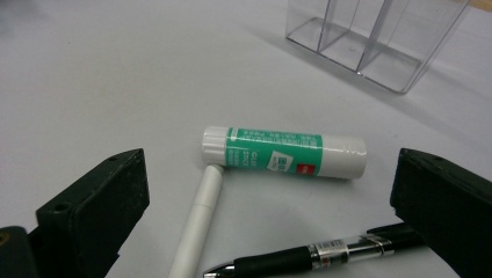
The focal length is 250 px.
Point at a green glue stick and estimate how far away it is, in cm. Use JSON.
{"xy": [311, 154], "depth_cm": 14.7}
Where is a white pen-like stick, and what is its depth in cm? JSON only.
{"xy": [207, 199], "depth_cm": 14.4}
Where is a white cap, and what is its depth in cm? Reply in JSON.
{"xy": [216, 132], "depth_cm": 15.6}
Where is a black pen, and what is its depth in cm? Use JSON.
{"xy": [390, 239], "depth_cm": 13.1}
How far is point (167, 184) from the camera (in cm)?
16.2
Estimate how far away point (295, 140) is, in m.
0.150
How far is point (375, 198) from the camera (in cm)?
15.4
